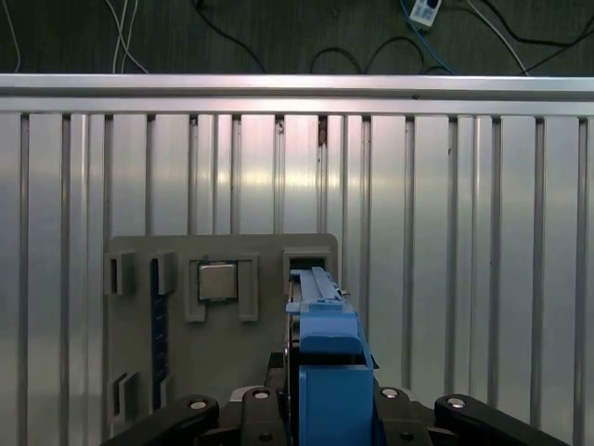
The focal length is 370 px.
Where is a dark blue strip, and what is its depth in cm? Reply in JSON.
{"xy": [160, 325], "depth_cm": 32.1}
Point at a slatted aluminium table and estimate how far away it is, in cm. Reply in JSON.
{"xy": [464, 233], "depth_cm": 33.8}
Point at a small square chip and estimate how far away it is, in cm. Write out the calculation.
Position in the image: (218, 282)
Edges: (199, 282), (237, 282)
Size in the image = 237 - 199 = 38 px
Physical size: about 3.3 cm
Distance from the camera = focal length * physical size / size in the image = 370 * 3.3 / 38 = 32.1 cm
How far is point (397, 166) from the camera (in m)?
0.34
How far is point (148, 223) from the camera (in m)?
0.34
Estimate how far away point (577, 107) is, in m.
0.33
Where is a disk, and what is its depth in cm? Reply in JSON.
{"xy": [325, 373], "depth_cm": 10.7}
